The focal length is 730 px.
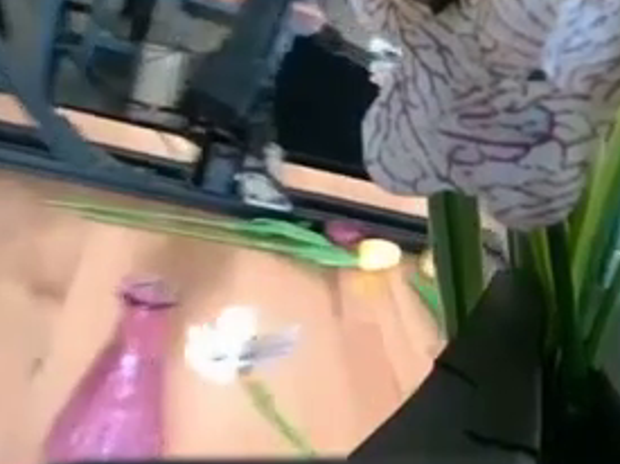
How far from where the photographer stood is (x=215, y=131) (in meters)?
0.84

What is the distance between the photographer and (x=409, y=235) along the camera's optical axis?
3.047 feet

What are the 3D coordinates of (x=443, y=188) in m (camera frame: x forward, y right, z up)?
(0.087, 0.016, 0.005)

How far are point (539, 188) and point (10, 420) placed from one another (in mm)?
523

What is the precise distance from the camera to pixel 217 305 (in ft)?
2.34

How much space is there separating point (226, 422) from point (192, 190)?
0.34 m

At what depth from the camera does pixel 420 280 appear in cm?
86.3

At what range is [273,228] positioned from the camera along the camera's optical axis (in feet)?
2.84

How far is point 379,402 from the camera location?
65.3 centimetres

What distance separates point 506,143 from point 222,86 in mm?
741

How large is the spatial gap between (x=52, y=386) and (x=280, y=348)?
190mm

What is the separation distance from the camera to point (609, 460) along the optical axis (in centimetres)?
6.6

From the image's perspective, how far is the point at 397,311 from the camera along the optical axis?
2.600 feet

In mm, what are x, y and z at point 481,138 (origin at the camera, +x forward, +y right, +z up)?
(83, 20, 11)

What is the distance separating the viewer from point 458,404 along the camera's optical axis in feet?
0.21

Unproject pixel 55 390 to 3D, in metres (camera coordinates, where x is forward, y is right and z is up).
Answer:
(0.571, -0.175, -0.111)

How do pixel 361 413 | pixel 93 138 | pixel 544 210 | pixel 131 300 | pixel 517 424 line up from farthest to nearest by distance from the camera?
pixel 93 138
pixel 361 413
pixel 131 300
pixel 544 210
pixel 517 424

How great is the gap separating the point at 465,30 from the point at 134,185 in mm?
793

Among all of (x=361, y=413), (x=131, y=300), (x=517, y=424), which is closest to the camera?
(x=517, y=424)

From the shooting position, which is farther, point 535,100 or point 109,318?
point 109,318

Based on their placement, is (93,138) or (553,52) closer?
(553,52)

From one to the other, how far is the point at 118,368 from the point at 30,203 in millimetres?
368

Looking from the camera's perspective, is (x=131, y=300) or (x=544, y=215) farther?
(x=131, y=300)
